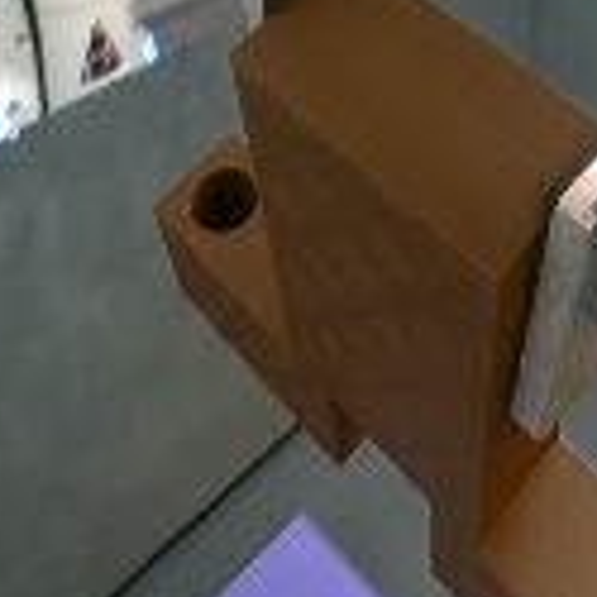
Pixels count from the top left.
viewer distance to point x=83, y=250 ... 46.5 cm
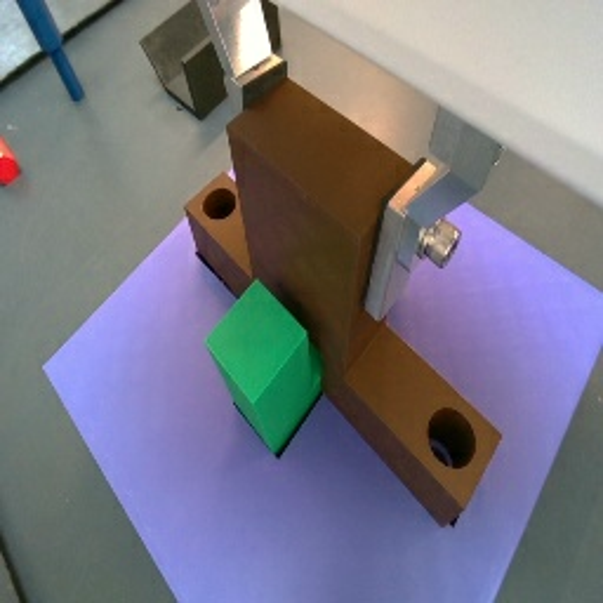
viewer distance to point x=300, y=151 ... 13.2 cm
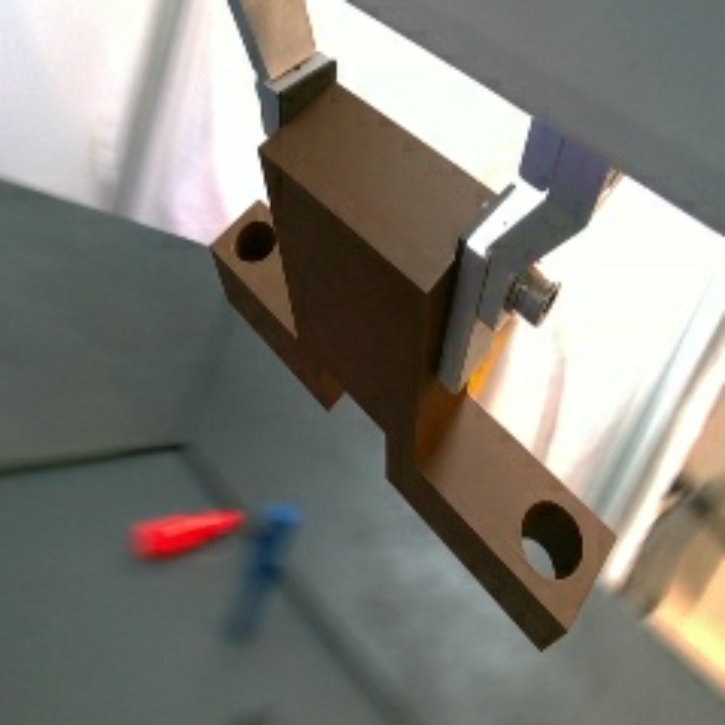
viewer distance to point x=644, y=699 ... 42.2 cm
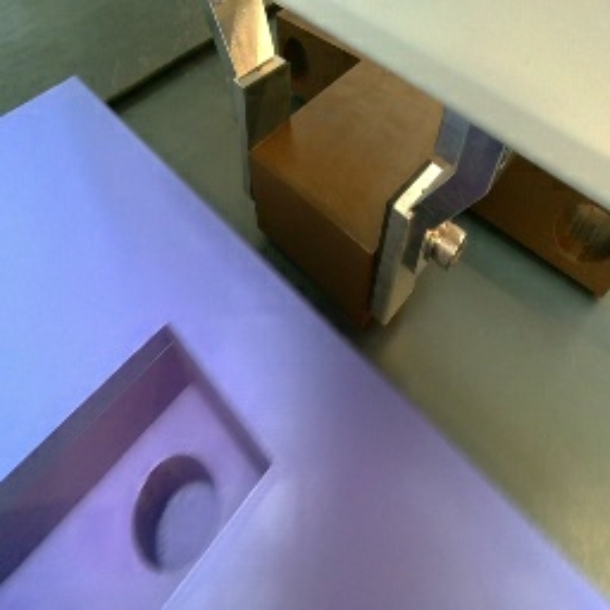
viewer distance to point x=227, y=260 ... 8.9 cm
